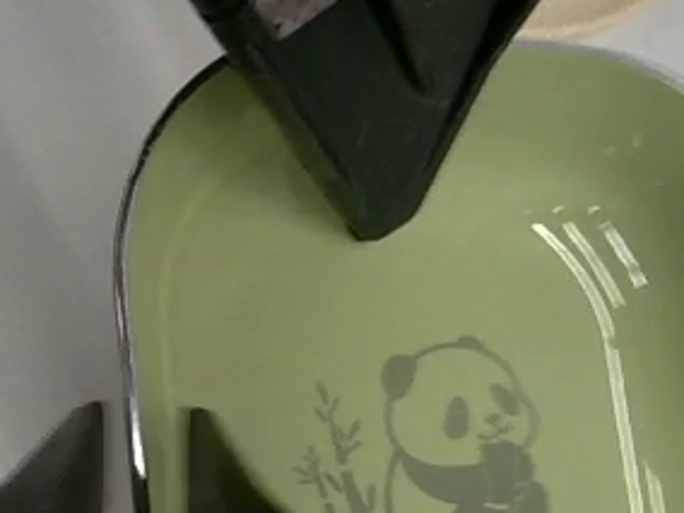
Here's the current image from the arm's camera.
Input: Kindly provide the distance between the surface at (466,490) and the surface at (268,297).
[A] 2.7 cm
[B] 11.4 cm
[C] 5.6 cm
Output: [C] 5.6 cm
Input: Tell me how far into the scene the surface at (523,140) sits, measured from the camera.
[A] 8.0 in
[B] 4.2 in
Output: [A] 8.0 in
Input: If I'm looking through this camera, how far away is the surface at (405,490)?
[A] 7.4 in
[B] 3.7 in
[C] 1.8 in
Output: [A] 7.4 in
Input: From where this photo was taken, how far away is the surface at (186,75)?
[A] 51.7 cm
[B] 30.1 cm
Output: [B] 30.1 cm
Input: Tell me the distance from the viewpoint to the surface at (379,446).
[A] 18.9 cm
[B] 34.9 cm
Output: [A] 18.9 cm
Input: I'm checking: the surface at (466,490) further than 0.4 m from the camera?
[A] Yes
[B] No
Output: [B] No
